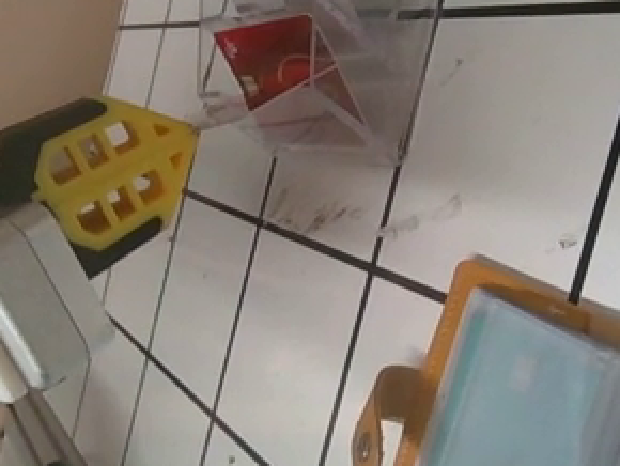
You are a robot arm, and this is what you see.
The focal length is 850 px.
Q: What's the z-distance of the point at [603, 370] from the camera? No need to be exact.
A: About 212 mm.
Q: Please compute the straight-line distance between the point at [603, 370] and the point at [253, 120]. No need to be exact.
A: approx 188 mm
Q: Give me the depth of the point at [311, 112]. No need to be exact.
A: That's 319 mm.
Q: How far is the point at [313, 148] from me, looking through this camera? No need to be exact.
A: Its depth is about 352 mm.
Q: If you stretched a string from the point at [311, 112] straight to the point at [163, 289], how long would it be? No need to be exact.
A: About 214 mm.
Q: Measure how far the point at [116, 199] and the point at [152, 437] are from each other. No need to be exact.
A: I get 232 mm.
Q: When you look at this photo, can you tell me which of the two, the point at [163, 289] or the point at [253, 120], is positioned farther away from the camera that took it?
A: It would be the point at [163, 289].
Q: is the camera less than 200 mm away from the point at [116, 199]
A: no
